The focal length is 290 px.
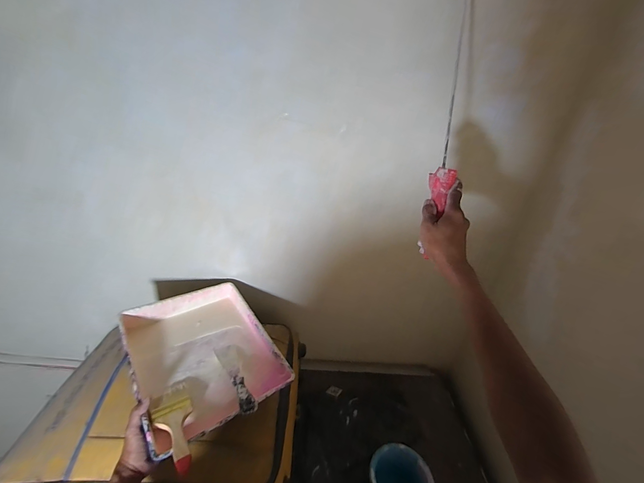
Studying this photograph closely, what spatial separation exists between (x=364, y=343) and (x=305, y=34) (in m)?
0.983

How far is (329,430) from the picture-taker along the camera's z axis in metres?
0.869

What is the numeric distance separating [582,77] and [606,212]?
0.956ft

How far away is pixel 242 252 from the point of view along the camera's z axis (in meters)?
0.854

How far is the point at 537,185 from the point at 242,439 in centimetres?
90.2

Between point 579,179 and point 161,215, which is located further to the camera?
point 161,215

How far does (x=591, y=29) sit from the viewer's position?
584mm

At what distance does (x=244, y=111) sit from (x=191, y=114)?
122mm

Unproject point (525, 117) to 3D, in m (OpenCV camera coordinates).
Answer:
(0.516, -0.313, 0.728)

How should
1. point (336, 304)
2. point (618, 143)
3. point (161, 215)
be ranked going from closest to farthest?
point (618, 143)
point (161, 215)
point (336, 304)

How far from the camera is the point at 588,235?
62.2 centimetres

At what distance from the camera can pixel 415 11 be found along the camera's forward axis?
1.911 ft

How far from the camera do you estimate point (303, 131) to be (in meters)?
0.695

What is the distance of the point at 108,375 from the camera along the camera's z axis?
0.665 m

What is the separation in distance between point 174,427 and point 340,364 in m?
0.702

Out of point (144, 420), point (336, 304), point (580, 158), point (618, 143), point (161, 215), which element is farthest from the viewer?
point (336, 304)

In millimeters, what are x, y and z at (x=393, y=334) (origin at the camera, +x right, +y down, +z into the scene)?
(260, 340, 1053)

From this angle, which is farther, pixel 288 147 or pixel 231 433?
pixel 288 147

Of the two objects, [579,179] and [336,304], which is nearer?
[579,179]

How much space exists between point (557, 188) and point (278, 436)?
846mm

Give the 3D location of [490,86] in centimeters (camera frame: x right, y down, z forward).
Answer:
(35.7, -33.0, 61.1)

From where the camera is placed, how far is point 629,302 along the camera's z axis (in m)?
0.552

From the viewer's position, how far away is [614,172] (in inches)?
22.59
